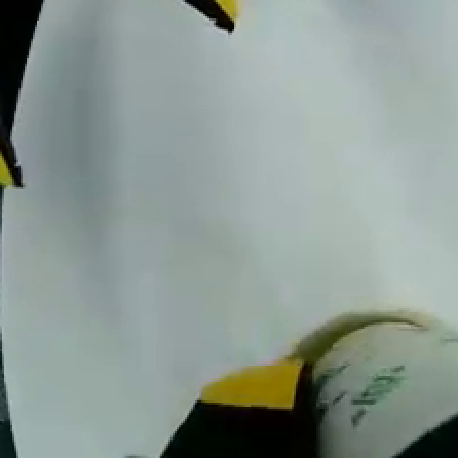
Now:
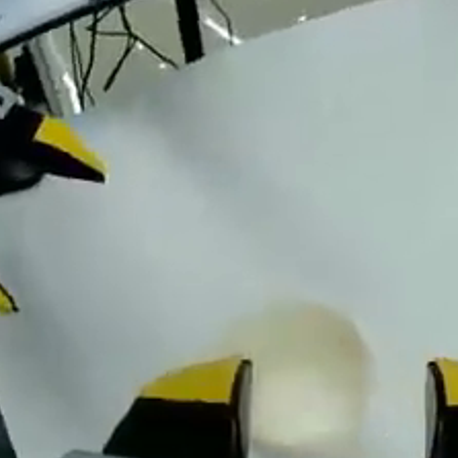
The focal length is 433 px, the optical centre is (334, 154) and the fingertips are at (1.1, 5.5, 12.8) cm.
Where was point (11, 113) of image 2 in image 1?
out of view
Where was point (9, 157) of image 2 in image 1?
out of view
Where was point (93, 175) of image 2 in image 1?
[210, 7]
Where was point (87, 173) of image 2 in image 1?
[203, 1]
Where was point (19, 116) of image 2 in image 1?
out of view
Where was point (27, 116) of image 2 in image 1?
out of view
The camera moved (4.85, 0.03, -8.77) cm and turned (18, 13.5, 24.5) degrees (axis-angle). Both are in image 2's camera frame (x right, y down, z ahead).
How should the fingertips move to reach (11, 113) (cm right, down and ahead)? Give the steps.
Same point in image 1: out of view, so can't triangulate
Estimated depth ≈ 20.0 cm
Right of the camera ≈ -18.8 cm
Down from the camera ≈ -2.4 cm
From the fingertips = (right, down, depth) - fingertips = (-18.8, -2.4, 20.0) - (1.1, 5.5, 12.8) = (-19.9, -7.9, 7.2) cm
If I closed now, would that point be between the fingertips? no
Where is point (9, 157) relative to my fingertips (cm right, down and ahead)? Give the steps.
Same point in image 1: out of view, so can't triangulate
Estimated depth ≈ 20.6 cm
Right of the camera ≈ -19.5 cm
Down from the camera ≈ 0.1 cm
From the fingertips = (right, down, depth) - fingertips = (-19.5, 0.1, 20.6) - (1.1, 5.5, 12.8) = (-20.6, -5.4, 7.8) cm
If I closed now, would that point be between the fingertips? no
